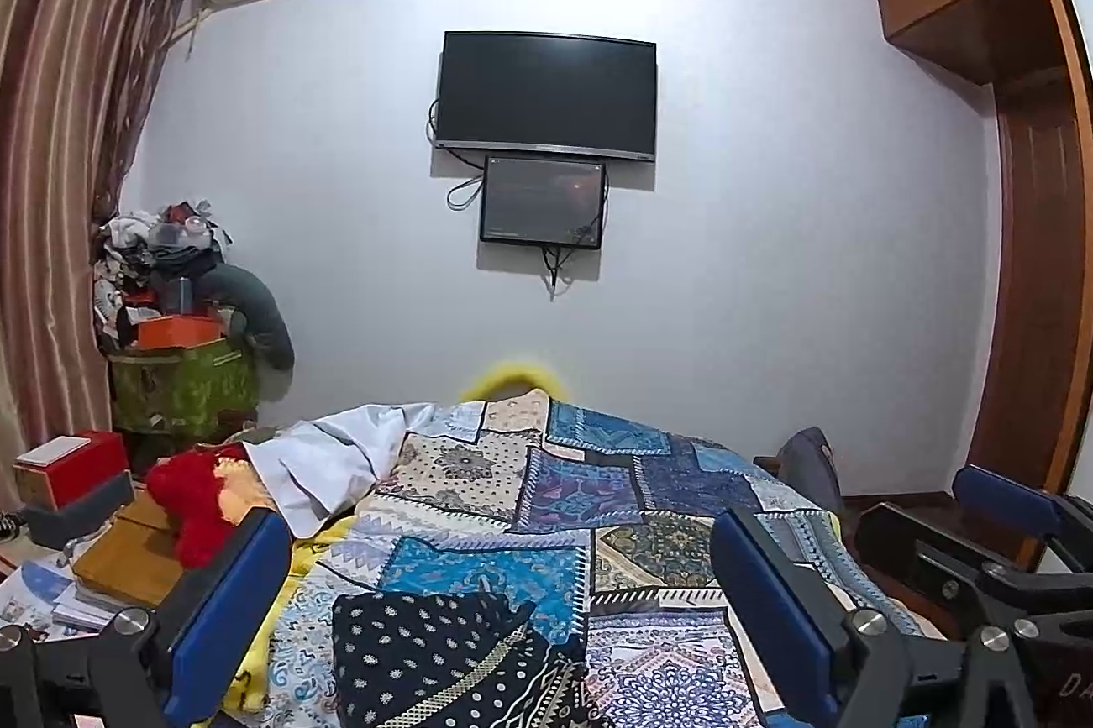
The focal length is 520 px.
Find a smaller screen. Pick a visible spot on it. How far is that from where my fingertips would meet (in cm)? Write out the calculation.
Where the fingertips would meet: pixel (499, 503), depth: about 13.1 cm
Smaller screen: pixel (543, 200), depth: about 164.2 cm
Ahead = object depth - fingertip depth = 164.2 - 13.1 = 151.1 cm
Right of the fingertips: about 14.4 cm
Down from the fingertips: about -59.2 cm
Total distance = sqrt(ahead^2 + right^2 + down^2) = sqrt(151.1^2 + 14.4^2 + (-59.2)^2) = 162.9 cm
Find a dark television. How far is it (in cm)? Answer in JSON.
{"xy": [548, 89], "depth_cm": 156.6}
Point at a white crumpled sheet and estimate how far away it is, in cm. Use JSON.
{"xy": [330, 463], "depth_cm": 86.9}
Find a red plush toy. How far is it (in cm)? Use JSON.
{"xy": [195, 505], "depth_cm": 63.6}
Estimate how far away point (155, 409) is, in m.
1.466
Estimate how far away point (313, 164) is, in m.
1.738
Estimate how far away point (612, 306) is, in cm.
177.6
